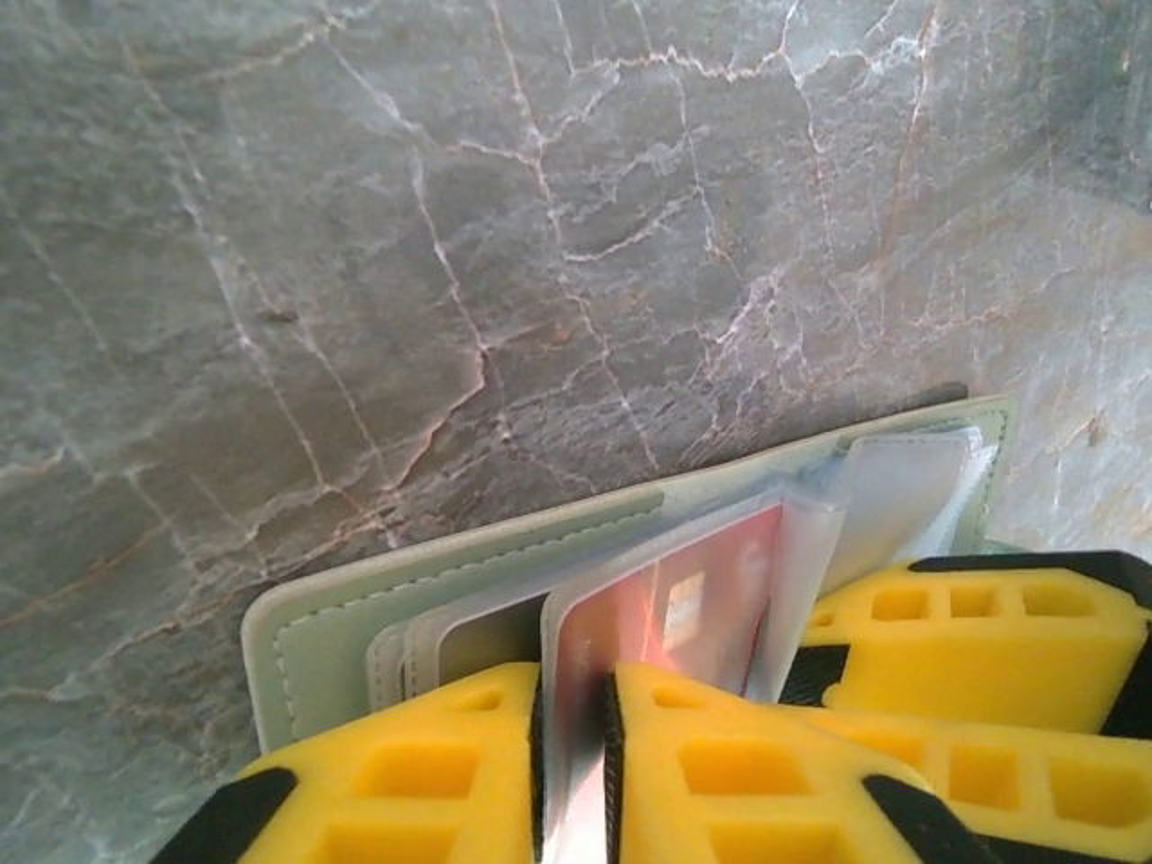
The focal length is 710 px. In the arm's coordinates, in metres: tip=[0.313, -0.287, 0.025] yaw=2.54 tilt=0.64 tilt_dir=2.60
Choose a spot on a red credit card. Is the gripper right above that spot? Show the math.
Red credit card: at (693, 605)
Spot straight below the gripper: (576, 695)
Error right in the picture ~ 0.022 m
Error up in the picture ~ 0.004 m
Picture right, in the arm's axes = (cos(yaw), sin(yaw)) = (cos(2.54), sin(2.54)) = (-0.824, 0.566)
Picture up, in the arm's axes = (-sin(yaw), cos(yaw)) = (-0.566, -0.824)
Move = error right * picture right + error up * picture up = 0.022 * (-0.824, 0.566) + 0.004 * (-0.566, -0.824) = (-0.020, 0.009) m
New position = tip + move = (0.313, -0.287) + (-0.020, 0.009) = (0.293, -0.278) m
Length of the move = sqrt((-0.020)**2 + 0.009**2) = 0.022 m
Lined up (within 0.02 m)? 0.022 >= 0.02, so no
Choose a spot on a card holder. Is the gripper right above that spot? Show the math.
Card holder: at (323, 630)
Spot straight below the gripper: (576, 695)
Error right in the picture ~ -0.027 m
Error up in the picture ~ 0.018 m
Picture right, in the arm's axes = (cos(yaw), sin(yaw)) = (cos(2.54), sin(2.54)) = (-0.824, 0.566)
Picture up, in the arm's axes = (-sin(yaw), cos(yaw)) = (-0.566, -0.824)
Move = error right * picture right + error up * picture up = -0.027 * (-0.824, 0.566) + 0.018 * (-0.566, -0.824) = (0.012, -0.030) m
New position = tip + move = (0.313, -0.287) + (0.012, -0.030) = (0.325, -0.317) m
Length of the move = sqrt(0.012**2 + (-0.030)**2) = 0.032 m
Lined up (within 0.02 m)? 0.032 >= 0.02, so no
